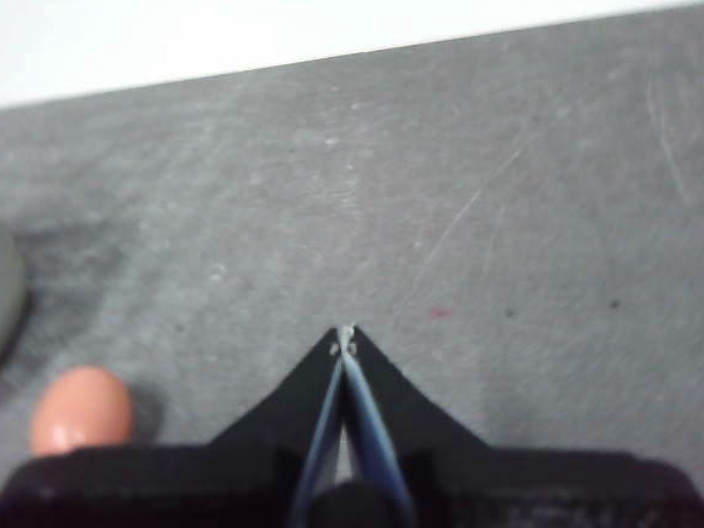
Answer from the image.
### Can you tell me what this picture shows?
A dark gripper with its tips together is held over a scuffed grey surface, with an orange-brown egg-shaped object near its left side.

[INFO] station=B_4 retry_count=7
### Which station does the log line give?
The log line gives the station as B_4.

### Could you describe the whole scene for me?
The view looks past a dark gripper onto a worn grey surface marked with scratches and small spots. A smooth, orange-brown egg-shaped object sits at the lower left, and part of a rounded greyish object shows at the left edge. Beyond the far edge of the surface, the background is bright white.

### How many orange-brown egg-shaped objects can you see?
Just one

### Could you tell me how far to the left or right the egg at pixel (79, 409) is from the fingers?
Probably 0.112m to the left.

